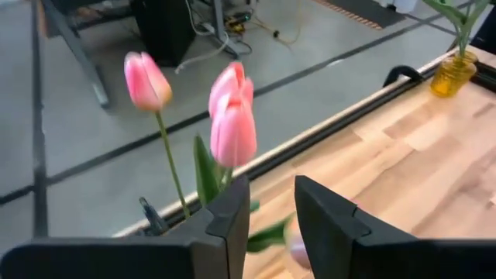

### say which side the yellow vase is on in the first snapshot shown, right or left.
right

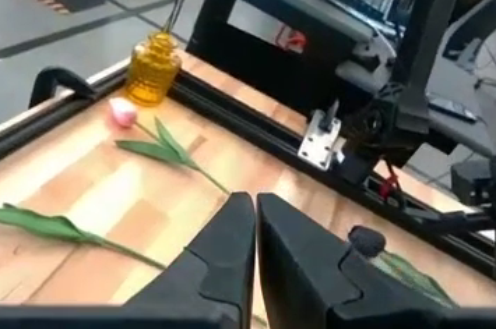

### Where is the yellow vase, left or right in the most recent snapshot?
left

